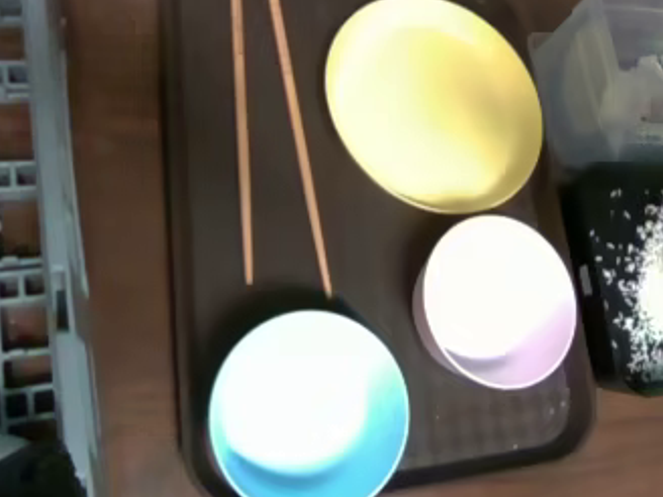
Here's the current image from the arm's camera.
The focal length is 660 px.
Q: quick one: in the image, would the yellow plate located at [431, 95] go down or up to get to the black tray located at [486, 429]?
A: Down
Q: Does the yellow plate located at [431, 95] span less than 12cm in width? Write 1 for yes and 0 for no.
A: 0
